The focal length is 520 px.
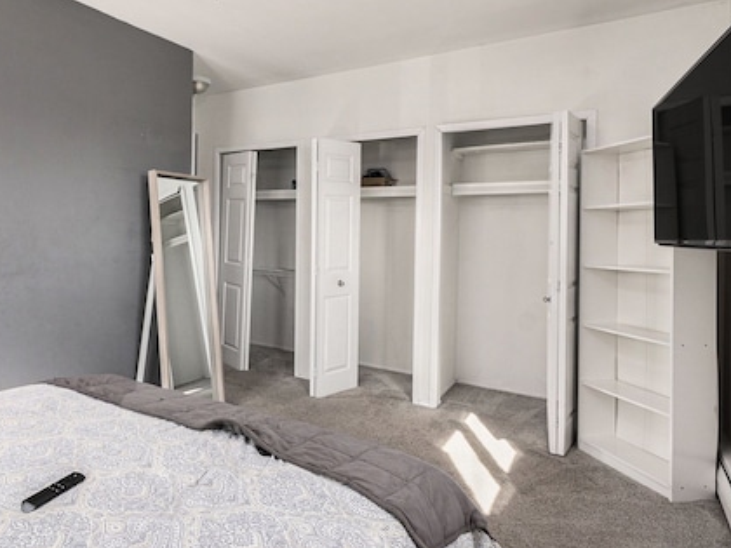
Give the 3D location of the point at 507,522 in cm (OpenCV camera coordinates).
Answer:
(60, 109, 249)

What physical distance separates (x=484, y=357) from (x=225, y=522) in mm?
3512

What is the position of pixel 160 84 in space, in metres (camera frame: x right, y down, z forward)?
(-1.45, -1.34, 3.47)

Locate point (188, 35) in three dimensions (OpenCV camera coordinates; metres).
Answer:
(-1.23, -1.67, 3.43)

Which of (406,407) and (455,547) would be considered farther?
(406,407)

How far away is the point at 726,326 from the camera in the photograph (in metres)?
3.07

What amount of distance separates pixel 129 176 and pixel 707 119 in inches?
119

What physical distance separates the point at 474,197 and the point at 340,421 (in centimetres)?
209

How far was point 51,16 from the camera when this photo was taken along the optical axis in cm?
271

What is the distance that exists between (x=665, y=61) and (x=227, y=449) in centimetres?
333

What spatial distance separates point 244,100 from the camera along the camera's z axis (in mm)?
4857

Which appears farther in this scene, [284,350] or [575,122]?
[284,350]

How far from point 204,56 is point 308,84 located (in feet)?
3.22

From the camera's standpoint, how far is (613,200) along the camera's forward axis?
11.0 feet

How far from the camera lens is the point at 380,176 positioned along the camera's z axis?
460cm

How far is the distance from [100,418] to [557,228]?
2.64 m

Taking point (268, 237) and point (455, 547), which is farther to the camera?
point (268, 237)

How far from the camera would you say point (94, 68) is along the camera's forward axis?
2.99 metres

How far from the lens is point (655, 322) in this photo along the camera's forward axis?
3258mm

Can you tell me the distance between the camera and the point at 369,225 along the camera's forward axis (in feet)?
16.0

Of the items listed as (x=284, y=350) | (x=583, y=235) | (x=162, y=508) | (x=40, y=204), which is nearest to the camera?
(x=162, y=508)

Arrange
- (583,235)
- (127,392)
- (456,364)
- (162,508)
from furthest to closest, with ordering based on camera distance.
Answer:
(456,364) → (583,235) → (127,392) → (162,508)

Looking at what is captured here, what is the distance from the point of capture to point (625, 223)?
3.41m
